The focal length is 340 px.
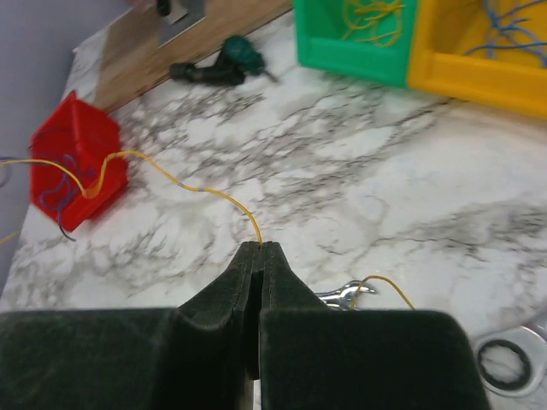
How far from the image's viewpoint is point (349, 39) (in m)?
0.347

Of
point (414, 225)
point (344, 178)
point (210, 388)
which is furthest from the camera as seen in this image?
point (344, 178)

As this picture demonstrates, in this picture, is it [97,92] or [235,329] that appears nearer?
[235,329]

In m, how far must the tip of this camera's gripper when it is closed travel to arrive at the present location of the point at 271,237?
0.182

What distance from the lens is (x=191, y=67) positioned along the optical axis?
1.497 ft

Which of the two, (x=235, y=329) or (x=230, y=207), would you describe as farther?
(x=230, y=207)

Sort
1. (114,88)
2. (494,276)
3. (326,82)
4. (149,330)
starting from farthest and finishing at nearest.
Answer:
(114,88) > (326,82) > (494,276) > (149,330)

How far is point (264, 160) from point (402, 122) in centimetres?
14.4

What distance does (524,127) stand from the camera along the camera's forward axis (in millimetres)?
242

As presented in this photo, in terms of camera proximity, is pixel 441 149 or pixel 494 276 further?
pixel 441 149

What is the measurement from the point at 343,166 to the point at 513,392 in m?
0.202

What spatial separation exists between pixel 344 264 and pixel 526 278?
125 mm

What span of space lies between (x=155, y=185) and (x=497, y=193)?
39.0 cm

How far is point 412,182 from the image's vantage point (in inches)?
10.77

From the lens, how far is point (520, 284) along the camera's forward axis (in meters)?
0.216

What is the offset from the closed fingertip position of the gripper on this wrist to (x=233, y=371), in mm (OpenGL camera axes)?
(-1, -8, 93)

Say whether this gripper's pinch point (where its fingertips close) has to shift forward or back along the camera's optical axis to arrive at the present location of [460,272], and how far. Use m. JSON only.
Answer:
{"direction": "forward", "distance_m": 0.087}

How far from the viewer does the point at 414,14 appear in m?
0.238

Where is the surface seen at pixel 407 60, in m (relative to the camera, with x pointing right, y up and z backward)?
(0.102, 0.114, -0.259)

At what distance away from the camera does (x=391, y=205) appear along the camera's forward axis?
0.909 ft

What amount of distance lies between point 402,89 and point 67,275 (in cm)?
52.3

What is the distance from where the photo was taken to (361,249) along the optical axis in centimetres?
27.9

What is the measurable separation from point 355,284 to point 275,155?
161mm

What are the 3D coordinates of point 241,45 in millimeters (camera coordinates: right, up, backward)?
(-41, 193, -399)

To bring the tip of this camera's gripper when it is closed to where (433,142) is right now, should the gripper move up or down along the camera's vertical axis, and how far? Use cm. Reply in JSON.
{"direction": "up", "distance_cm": 7.3}

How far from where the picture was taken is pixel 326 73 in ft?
1.165

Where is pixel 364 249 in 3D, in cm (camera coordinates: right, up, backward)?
(7.3, -3.6, -27.8)
